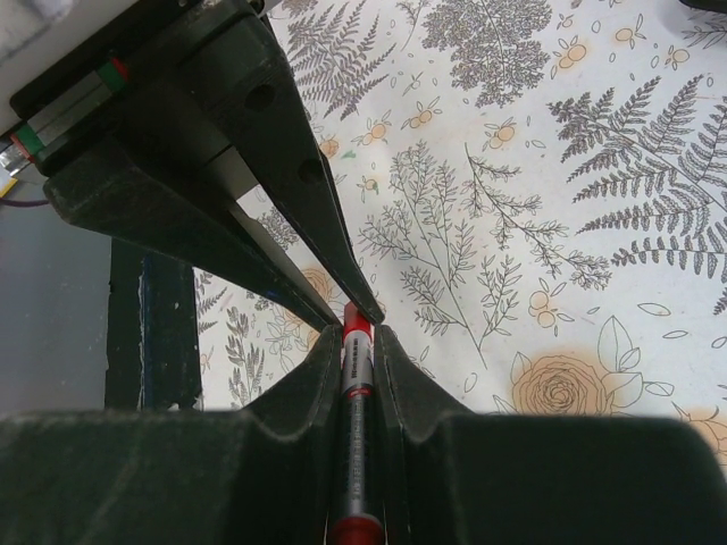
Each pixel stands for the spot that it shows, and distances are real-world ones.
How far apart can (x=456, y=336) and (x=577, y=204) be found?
9.3 cm

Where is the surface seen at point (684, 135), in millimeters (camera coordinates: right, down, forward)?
(155, -68, 213)

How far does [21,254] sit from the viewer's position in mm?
608

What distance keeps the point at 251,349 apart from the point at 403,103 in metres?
0.206

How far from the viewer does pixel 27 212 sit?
2.104 feet

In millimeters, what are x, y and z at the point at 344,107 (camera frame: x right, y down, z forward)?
(-15, -133, 348)

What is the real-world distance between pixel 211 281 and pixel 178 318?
0.047 m

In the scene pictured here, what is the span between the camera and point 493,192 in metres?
0.257

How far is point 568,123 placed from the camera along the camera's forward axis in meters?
0.246

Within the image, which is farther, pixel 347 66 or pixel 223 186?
pixel 347 66

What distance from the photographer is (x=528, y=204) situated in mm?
244

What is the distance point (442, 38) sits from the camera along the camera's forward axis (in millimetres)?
316

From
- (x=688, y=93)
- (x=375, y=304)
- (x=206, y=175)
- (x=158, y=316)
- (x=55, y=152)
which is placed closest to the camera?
(x=55, y=152)

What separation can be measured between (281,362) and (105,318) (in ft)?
0.800

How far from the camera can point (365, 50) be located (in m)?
0.357

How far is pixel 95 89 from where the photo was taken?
9.7 cm

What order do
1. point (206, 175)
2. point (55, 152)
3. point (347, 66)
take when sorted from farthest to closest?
point (347, 66), point (206, 175), point (55, 152)

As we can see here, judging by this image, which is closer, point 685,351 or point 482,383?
point 685,351

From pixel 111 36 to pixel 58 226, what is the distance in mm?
582

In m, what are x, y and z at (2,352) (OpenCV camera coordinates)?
(-0.444, 0.092, 0.543)

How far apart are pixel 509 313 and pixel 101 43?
202 mm

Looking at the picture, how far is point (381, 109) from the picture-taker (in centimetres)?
32.6

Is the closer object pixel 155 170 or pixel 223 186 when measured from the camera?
pixel 155 170
